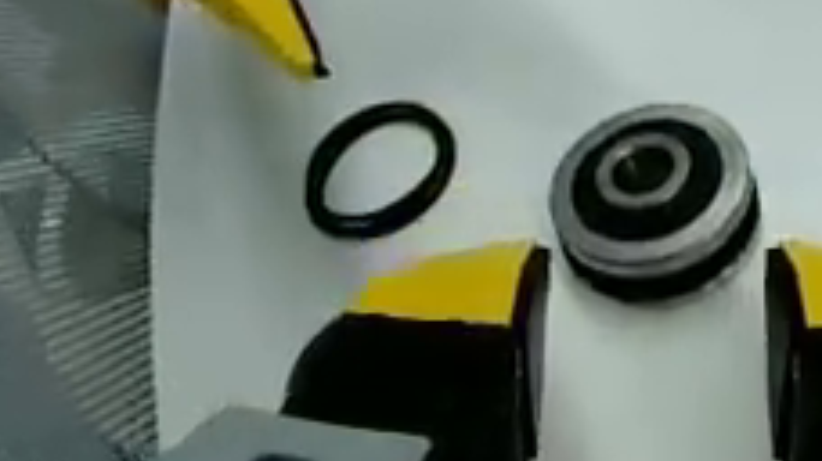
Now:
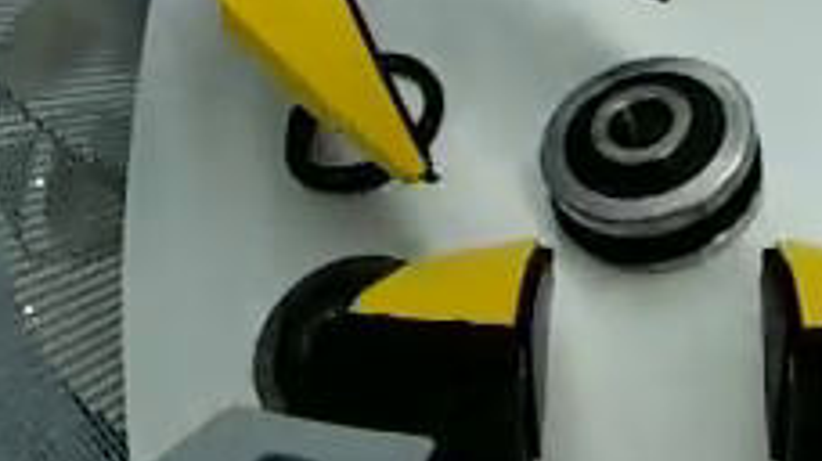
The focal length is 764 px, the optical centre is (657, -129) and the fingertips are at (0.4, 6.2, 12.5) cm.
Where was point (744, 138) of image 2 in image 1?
[741, 179]
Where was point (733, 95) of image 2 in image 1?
[729, 139]
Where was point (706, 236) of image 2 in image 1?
[707, 274]
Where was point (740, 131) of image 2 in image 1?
[737, 173]
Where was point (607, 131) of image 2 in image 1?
[611, 177]
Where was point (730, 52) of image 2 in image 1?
[721, 87]
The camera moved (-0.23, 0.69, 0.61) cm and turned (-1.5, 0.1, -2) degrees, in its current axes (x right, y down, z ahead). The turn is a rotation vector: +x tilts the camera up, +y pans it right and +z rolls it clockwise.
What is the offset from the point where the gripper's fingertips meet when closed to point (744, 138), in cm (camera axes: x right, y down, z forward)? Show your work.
Match in image 1: (741, 179)
Lens distortion: too large to triangulate
Estimated depth ≈ 13.4 cm
Right of the camera ≈ 1.6 cm
Down from the camera ≈ 4.9 cm
Offset = (right, down, depth) − fingertips = (1.6, 4.9, 13.4) − (0.4, 6.2, 12.5) = (1.2, -1.3, 0.9) cm
Is that point where the fingertips would close? maybe
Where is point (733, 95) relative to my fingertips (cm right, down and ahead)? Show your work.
Match in image 1: (729, 139)
Lens distortion: too large to triangulate
Estimated depth ≈ 14.3 cm
Right of the camera = (x − centre x) × depth ÷ focal length = (733 − 657) × 14.3 ÷ 764 = 1.4 cm
Down from the camera = (y − centre y) × depth ÷ focal length = (95 − (-129)) × 14.3 ÷ 764 = 4.2 cm
Offset = (right, down, depth) − fingertips = (1.4, 4.2, 14.3) − (0.4, 6.2, 12.5) = (1.0, -2.0, 1.8) cm
Is that point where the fingertips would close? no
